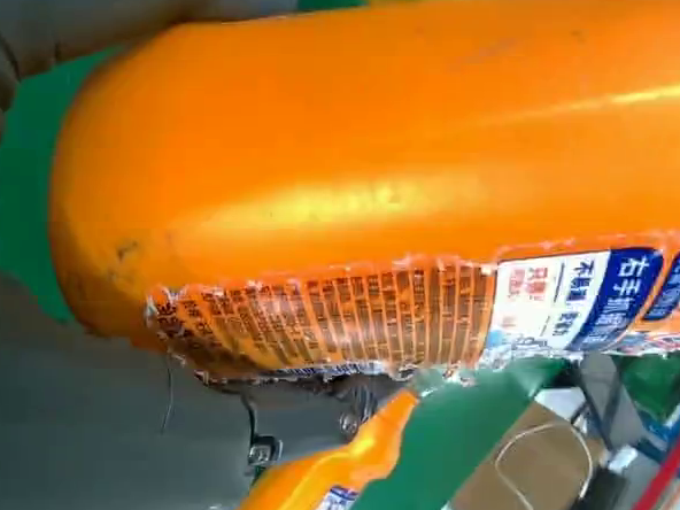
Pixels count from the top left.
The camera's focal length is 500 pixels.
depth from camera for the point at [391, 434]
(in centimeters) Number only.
39

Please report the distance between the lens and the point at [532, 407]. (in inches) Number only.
31

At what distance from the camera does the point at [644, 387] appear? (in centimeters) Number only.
230

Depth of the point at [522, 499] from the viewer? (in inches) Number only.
28

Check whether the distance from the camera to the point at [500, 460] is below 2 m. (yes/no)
Yes

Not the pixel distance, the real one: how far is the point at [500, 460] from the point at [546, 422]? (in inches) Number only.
4

